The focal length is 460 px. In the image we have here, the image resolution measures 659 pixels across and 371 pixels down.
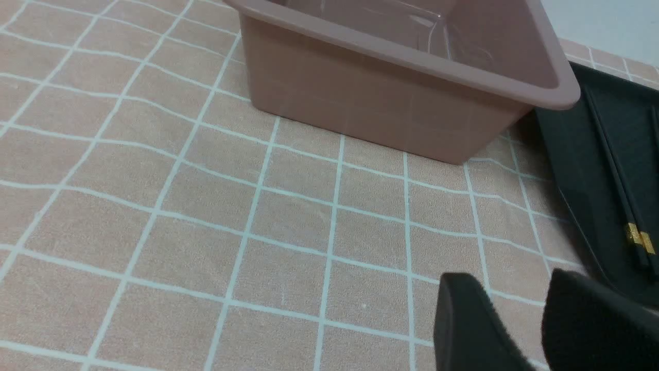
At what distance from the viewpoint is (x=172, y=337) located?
20.5 centimetres

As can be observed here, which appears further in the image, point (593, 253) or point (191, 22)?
point (191, 22)

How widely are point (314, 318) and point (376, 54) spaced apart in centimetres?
14.2

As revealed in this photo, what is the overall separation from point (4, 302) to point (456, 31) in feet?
1.432

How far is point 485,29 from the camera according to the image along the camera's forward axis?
0.414 meters

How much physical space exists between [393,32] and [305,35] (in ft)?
0.767

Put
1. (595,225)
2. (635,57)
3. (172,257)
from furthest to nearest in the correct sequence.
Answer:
(635,57), (595,225), (172,257)

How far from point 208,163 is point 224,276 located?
0.078m

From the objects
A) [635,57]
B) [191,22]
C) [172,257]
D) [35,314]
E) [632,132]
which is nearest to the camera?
[35,314]

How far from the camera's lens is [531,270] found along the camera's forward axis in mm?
294

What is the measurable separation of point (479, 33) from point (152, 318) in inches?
14.27

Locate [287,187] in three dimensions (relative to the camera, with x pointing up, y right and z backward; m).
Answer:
(0.002, -0.027, -0.284)

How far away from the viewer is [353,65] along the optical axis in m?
0.269

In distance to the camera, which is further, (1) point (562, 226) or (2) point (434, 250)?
(1) point (562, 226)

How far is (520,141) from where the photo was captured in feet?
1.297

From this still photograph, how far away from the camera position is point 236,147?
0.965ft

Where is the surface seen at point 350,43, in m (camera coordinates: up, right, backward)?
(0.078, 0.010, -0.247)

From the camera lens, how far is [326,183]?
0.296m

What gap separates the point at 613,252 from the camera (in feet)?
1.057

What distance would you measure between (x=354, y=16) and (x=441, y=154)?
20.2cm

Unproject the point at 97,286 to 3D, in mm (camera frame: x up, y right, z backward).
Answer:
(-43, -105, -210)

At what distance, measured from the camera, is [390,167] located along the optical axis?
32.5 cm

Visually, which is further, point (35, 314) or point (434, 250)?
point (434, 250)
